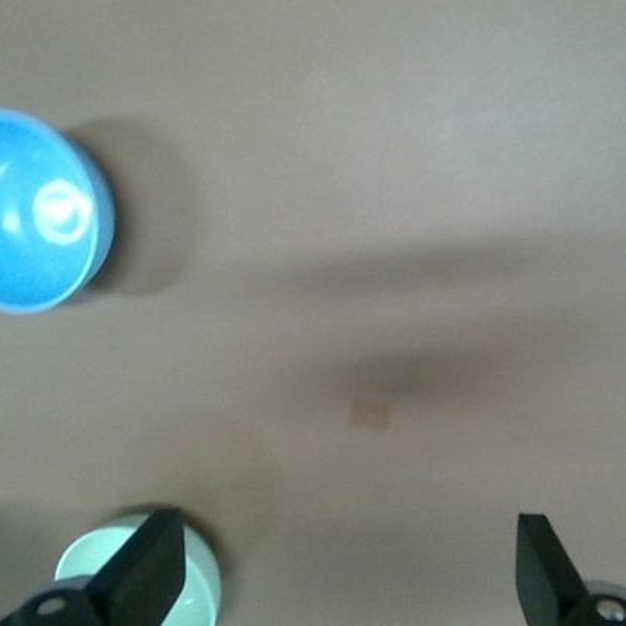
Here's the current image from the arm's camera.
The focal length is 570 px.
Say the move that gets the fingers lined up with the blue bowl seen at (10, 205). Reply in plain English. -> Just 268 millimeters to the left and 113 millimeters up.
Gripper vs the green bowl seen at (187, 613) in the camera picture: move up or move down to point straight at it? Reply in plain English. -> It has to go down to point at the green bowl seen at (187, 613).
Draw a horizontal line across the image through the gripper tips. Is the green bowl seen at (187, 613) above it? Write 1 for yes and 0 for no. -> 0.
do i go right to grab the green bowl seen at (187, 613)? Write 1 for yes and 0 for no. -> 0
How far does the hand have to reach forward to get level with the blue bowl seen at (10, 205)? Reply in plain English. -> About 267 millimeters, forward only.
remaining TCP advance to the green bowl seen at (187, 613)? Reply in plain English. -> It's 275 millimeters.
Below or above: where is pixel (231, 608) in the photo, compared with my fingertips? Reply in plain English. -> In the photo, pixel (231, 608) is below the fingertips.
